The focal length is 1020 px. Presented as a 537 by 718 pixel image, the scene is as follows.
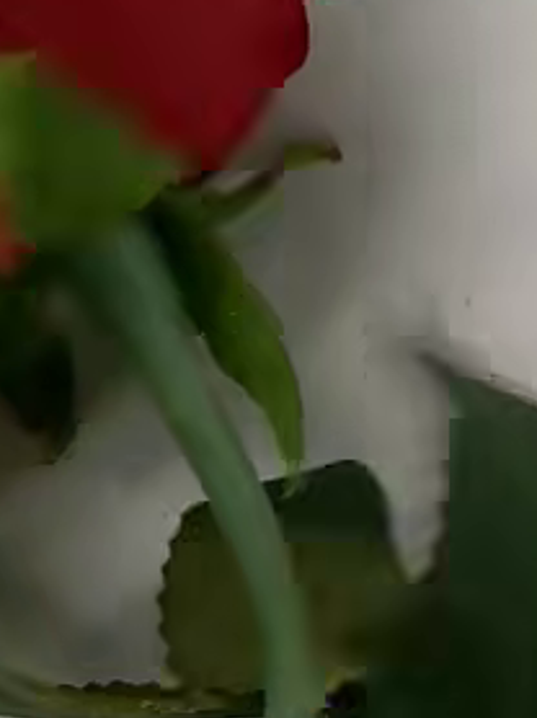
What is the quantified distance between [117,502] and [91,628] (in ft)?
0.050

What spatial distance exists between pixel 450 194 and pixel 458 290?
0.041ft

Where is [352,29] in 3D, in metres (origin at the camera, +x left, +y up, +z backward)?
(-0.011, 0.043, -0.130)

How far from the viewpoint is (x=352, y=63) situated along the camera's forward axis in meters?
0.130

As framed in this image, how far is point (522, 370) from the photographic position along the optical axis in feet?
0.423

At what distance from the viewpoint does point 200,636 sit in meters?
0.112

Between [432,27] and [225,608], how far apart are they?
0.254ft

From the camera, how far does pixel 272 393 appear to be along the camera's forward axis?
0.120 metres

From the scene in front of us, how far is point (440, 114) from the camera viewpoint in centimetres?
13.0

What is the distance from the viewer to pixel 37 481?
0.125 m

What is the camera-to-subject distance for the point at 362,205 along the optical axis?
0.423 ft

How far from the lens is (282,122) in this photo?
0.129m

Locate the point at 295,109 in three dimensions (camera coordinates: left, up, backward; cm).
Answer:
(-0.4, 3.2, -12.9)

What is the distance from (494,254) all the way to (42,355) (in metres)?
0.057

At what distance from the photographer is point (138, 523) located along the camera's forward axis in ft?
0.412

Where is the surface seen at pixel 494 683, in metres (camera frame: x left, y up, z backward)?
(-0.024, -0.034, -0.106)

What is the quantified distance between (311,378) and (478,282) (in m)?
0.025

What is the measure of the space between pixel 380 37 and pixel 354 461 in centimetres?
5.5
